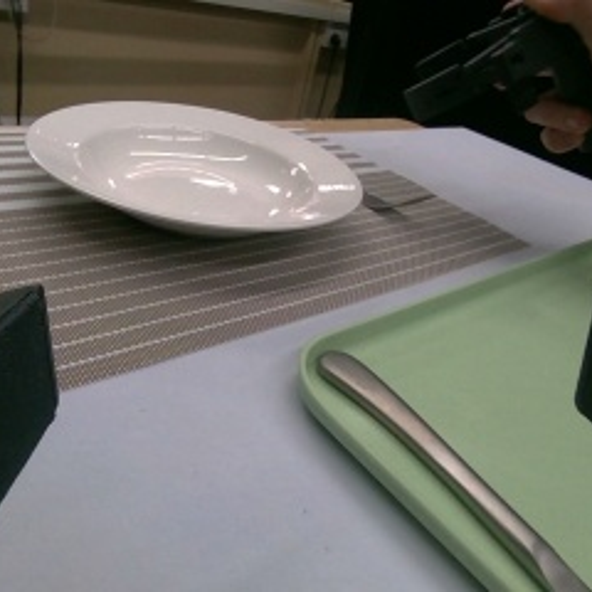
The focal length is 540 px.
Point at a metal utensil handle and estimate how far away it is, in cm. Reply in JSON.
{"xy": [341, 366], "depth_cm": 23.2}
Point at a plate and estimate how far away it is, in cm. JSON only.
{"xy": [198, 168], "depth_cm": 39.8}
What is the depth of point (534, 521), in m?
0.19
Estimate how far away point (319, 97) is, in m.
2.11
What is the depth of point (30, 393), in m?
0.08
